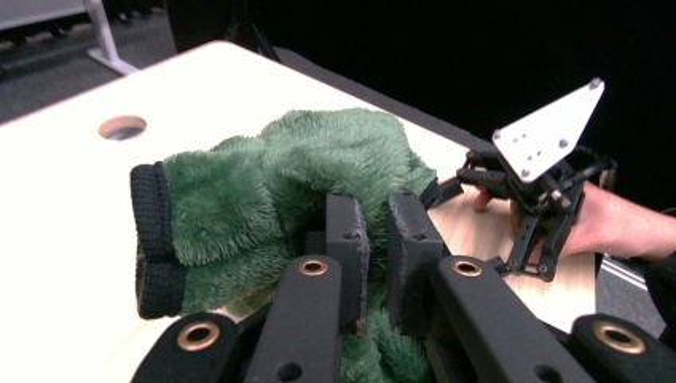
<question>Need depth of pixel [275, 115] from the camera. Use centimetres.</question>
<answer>The distance between the lens and pixel [275, 115] is 45 centimetres.</answer>
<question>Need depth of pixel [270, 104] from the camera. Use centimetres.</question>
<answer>The distance between the lens and pixel [270, 104] is 47 centimetres.</answer>
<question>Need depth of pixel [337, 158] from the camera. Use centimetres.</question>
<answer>The distance between the lens and pixel [337, 158] is 10 centimetres.</answer>
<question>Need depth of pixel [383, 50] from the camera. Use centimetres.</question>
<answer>The distance between the lens and pixel [383, 50] is 118 centimetres.</answer>
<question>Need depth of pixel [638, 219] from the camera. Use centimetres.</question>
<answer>The distance between the lens and pixel [638, 219] is 30 centimetres.</answer>
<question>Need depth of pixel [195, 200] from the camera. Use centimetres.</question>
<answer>The distance between the lens and pixel [195, 200] is 10 centimetres.</answer>
